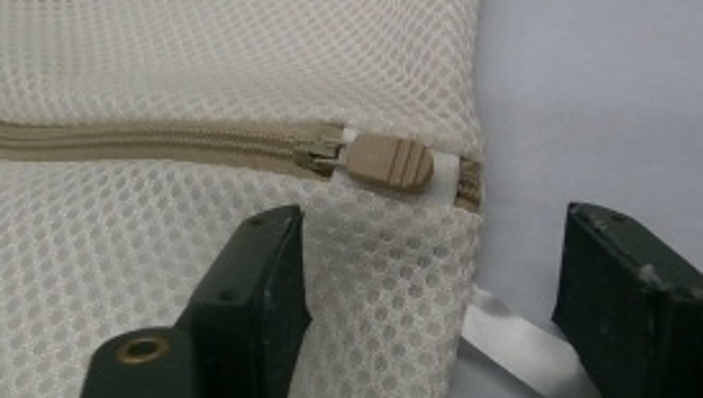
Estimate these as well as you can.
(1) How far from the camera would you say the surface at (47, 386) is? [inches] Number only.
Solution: 3.8
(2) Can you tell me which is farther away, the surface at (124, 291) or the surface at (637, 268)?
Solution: surface at (124, 291)
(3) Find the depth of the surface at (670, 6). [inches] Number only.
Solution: 5.6
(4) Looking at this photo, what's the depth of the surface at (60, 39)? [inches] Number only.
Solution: 7.1
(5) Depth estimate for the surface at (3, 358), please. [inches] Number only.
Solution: 4.0
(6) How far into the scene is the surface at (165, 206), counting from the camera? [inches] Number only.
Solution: 4.2
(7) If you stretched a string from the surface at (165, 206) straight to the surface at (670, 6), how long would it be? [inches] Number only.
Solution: 5.2
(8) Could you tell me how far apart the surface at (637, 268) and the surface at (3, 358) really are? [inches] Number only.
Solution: 4.1
